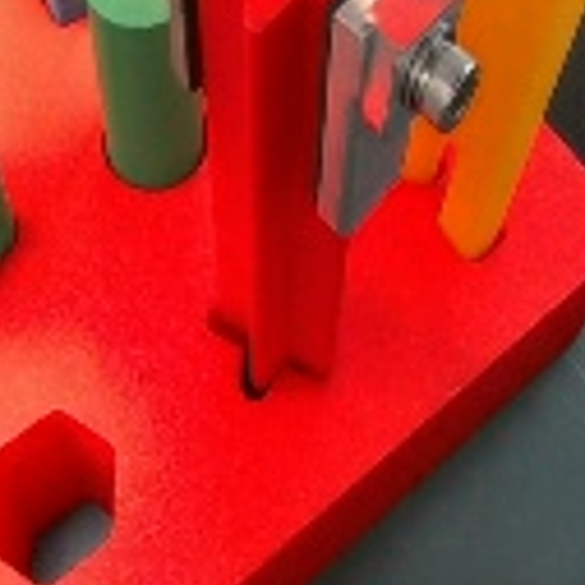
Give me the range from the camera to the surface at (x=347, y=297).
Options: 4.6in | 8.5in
8.5in
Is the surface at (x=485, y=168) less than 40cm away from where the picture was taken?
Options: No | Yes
Yes
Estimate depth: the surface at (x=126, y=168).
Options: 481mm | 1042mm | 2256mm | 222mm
222mm
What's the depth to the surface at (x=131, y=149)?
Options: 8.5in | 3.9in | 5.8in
8.5in
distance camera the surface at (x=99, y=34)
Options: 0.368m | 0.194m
0.194m
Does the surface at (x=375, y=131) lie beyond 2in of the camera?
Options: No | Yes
Yes
